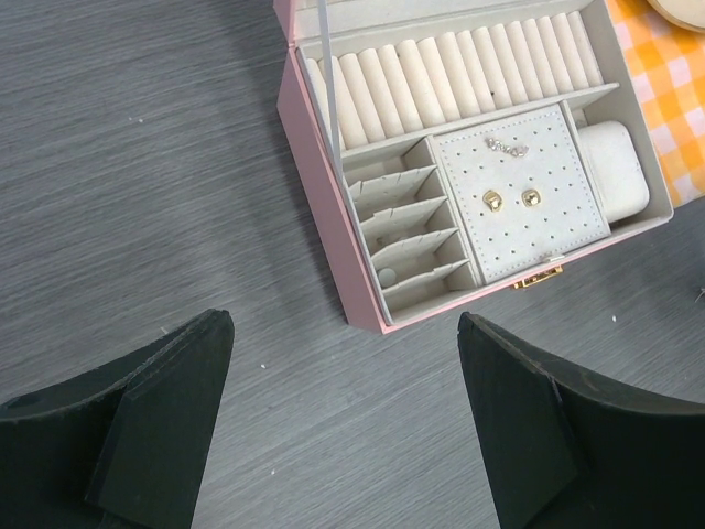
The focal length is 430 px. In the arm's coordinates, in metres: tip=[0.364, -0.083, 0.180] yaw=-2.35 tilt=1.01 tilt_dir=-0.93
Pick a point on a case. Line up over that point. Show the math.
Case: pixel (414, 104)
Where the gripper would land: (290, 319)
Gap right in the picture: about 0.067 m
Gap up in the picture: about 0.135 m
Picture right, in the arm's axes = (cos(yaw), sin(yaw)) = (cos(-2.35), sin(-2.35)) = (-0.703, -0.711)
Picture up, in the arm's axes = (-sin(yaw), cos(yaw)) = (0.711, -0.703)
Move = gap right * picture right + gap up * picture up = 0.067 * (-0.703, -0.711) + 0.135 * (0.711, -0.703) = (0.049, -0.143) m
New position = tip + move = (0.364, -0.083) + (0.049, -0.143) = (0.413, -0.226) m
Distance to move = sqrt(0.049^2 + (-0.143)^2) = 0.151 m
Lined up before the move (within 0.02 m)? 0.151 >= 0.02, so no
